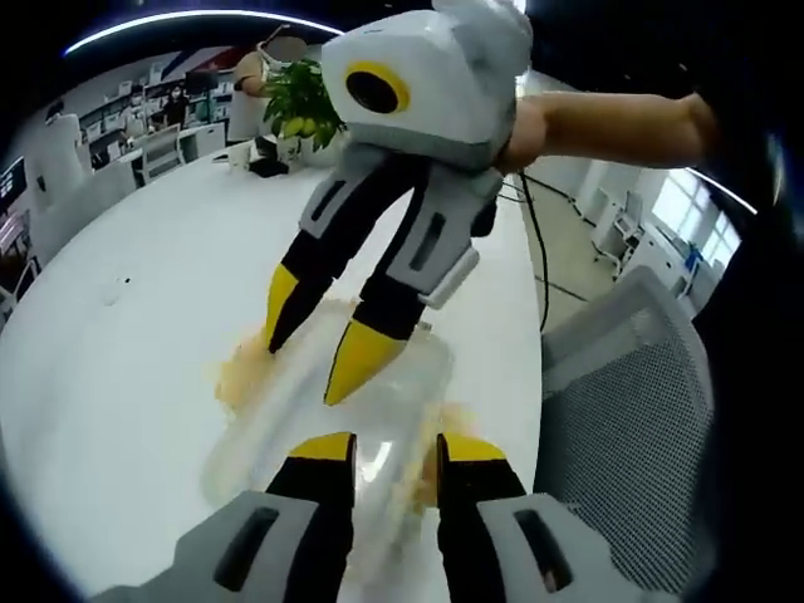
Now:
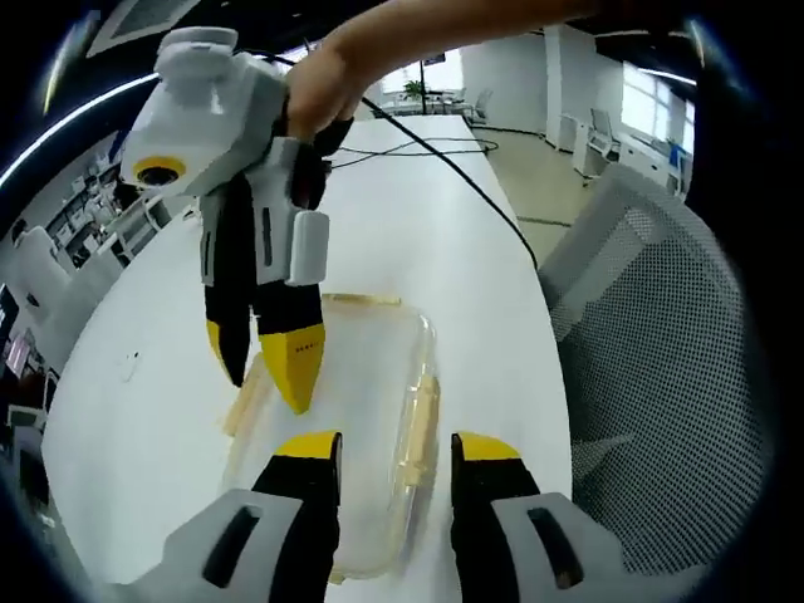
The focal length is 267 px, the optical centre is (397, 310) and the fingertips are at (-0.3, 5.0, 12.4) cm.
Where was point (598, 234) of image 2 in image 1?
[608, 322]
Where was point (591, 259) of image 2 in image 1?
[591, 341]
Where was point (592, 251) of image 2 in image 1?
[595, 335]
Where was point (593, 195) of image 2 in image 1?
[615, 287]
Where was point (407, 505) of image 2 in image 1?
[401, 514]
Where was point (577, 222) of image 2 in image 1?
[592, 305]
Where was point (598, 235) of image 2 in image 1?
[607, 324]
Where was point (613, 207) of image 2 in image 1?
[630, 305]
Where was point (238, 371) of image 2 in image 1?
[281, 338]
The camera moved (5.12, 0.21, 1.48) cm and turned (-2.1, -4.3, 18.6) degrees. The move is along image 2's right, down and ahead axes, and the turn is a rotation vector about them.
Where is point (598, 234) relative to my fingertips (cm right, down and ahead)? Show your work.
In image 1: (608, 322)
Lens distortion: too large to triangulate
Estimated depth: about 20.3 cm
Right of the camera: about 20.3 cm
Down from the camera: about -7.7 cm
Offset = (right, down, depth) - fingertips = (20.3, -7.7, 20.3) - (-0.3, 5.0, 12.4) = (20.6, -12.7, 7.9) cm
Between the fingers? no
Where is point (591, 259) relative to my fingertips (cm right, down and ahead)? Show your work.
In image 1: (591, 341)
Lens distortion: too large to triangulate
Estimated depth: about 22.5 cm
Right of the camera: about 20.7 cm
Down from the camera: about -5.5 cm
Offset = (right, down, depth) - fingertips = (20.7, -5.5, 22.5) - (-0.3, 5.0, 12.4) = (21.0, -10.5, 10.1) cm
Between the fingers? no
